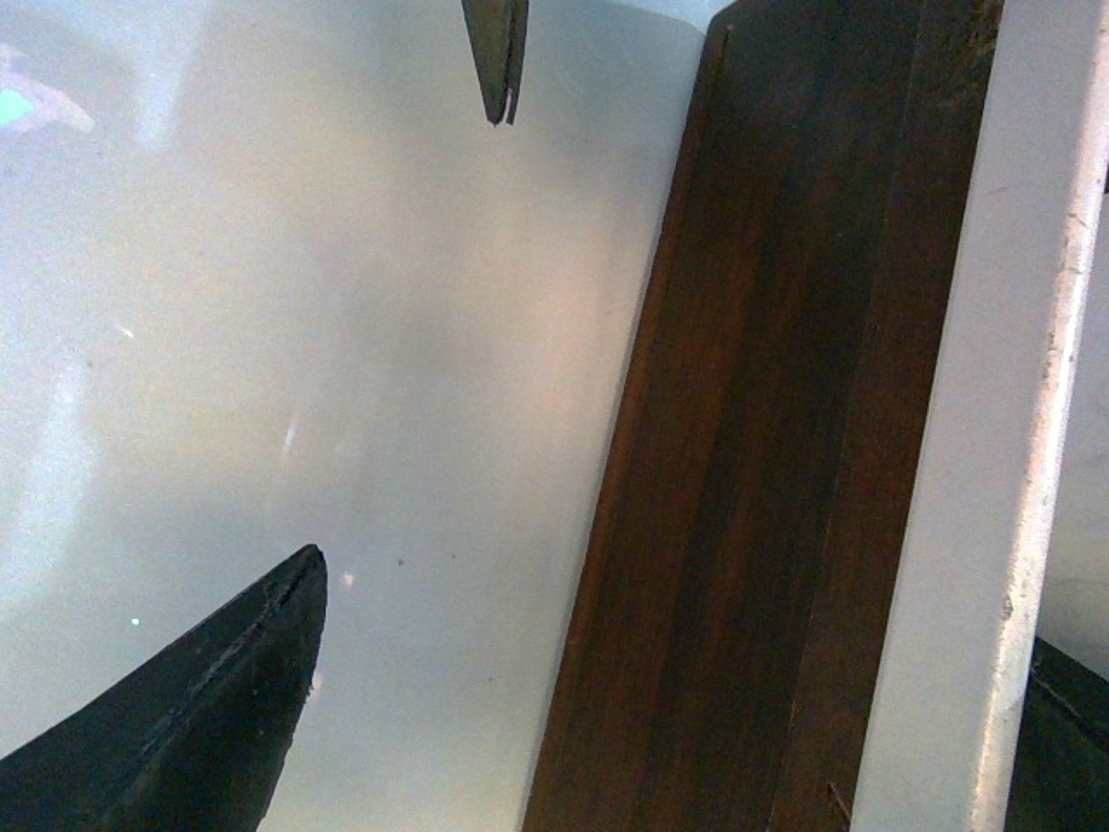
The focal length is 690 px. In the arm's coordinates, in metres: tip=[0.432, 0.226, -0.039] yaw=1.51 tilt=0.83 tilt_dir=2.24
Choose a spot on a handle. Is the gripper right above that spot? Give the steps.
Handle: pixel (986, 434)
Going straight down, the gripper lands at: (302, 492)
Offset right in the picture ≈ 0.021 m
Offset up in the picture ≈ 0.022 m
Picture right, in the arm's axes = (cos(yaw), sin(yaw)) = (cos(1.51), sin(1.51)) = (0.061, 0.998)
Picture up, in the arm's axes = (-sin(yaw), cos(yaw)) = (-0.998, 0.061)
Move = offset right · picture right + offset up · picture up = 0.021 · (0.061, 0.998) + 0.022 · (-0.998, 0.061) = (-0.021, 0.022) m
Target = tip + move = (0.432, 0.226) + (-0.021, 0.022) = (0.411, 0.248) m
Distance to move = √((-0.021)² + 0.022²) = 0.030 m
Lined up (within 0.02 m)? 0.030 ≥ 0.02, so no
